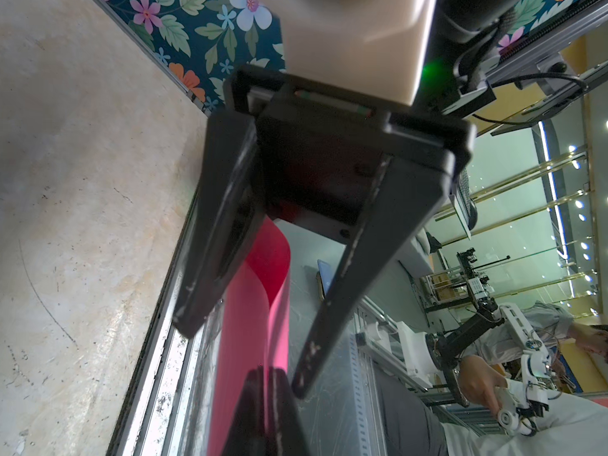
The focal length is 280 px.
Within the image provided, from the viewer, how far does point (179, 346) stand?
12.68 inches

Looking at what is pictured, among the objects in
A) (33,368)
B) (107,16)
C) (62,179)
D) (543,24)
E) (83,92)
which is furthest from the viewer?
(543,24)

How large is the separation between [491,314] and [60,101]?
101.7 centimetres

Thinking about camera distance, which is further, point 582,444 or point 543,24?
point 582,444

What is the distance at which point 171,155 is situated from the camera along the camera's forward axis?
43.6cm

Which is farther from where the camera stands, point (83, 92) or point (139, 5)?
point (139, 5)

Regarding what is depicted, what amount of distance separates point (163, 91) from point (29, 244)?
35.1cm

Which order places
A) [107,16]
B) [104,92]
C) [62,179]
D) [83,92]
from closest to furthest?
[62,179], [83,92], [104,92], [107,16]

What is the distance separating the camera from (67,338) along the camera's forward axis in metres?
0.234

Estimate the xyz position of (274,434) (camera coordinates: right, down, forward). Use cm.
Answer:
(-0.8, 4.7, 6.8)

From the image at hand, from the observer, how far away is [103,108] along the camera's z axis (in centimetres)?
35.8

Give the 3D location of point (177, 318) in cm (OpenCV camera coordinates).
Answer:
(-4.4, 2.9, 9.1)

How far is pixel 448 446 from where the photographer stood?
0.877 metres

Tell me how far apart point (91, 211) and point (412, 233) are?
1.123 feet

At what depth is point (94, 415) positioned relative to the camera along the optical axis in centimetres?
23.2

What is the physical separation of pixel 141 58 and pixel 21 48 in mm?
196

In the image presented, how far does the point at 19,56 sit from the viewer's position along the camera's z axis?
0.285m

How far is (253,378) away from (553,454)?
1019 millimetres

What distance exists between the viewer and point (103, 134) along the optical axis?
0.343 m

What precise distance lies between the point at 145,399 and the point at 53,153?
27.1 centimetres

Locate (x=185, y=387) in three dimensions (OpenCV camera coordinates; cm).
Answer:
(-13.8, 17.2, 31.0)

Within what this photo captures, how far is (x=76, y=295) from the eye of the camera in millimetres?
253
